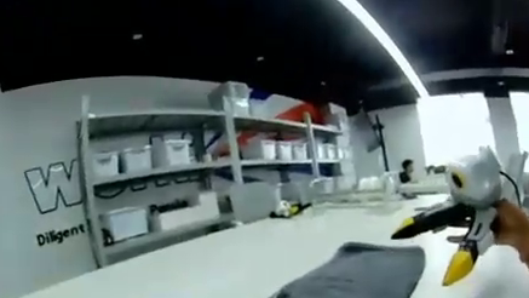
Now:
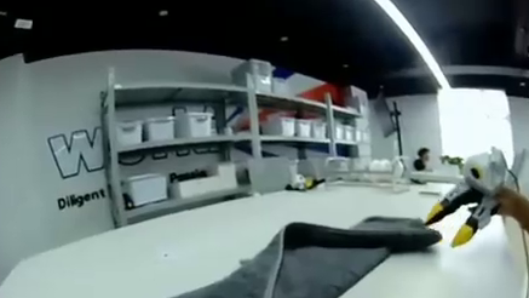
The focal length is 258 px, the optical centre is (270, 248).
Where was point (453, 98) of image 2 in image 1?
[433, 106]
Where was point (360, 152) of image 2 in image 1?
[343, 169]
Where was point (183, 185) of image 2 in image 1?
[164, 217]
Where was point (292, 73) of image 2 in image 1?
[269, 94]
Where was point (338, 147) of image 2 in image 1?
[320, 166]
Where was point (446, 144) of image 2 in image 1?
[427, 154]
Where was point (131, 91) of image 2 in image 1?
[105, 120]
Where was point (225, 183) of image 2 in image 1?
[207, 213]
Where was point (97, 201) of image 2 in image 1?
[76, 237]
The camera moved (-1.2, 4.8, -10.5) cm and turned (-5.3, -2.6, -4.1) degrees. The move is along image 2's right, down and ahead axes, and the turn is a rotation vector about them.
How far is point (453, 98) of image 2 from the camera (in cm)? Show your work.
Same point in image 1: (433, 106)
Lens distortion: too large to triangulate
Depth by eye ≈ 386.4 cm
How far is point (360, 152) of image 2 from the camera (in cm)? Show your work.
Same point in image 1: (343, 169)
Lens distortion: too large to triangulate
Depth by eye ≈ 463.8 cm
